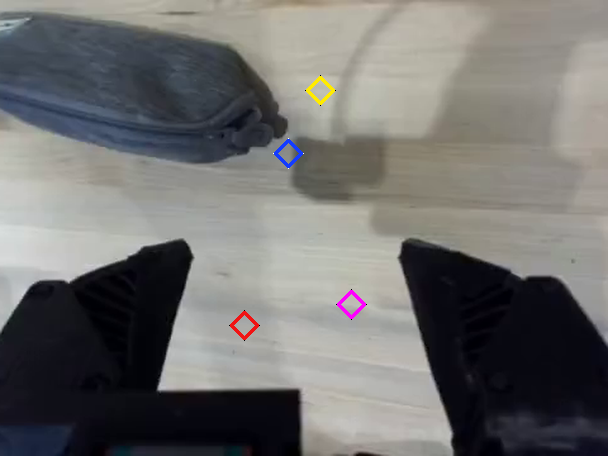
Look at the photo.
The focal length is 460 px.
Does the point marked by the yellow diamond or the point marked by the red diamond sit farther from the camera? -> The point marked by the red diamond
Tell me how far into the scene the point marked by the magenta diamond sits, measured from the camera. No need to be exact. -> Roughly 0.38 metres
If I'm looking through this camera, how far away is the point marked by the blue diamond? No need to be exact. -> Roughly 0.35 metres
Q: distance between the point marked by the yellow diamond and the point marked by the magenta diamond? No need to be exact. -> Roughly 0.17 metres
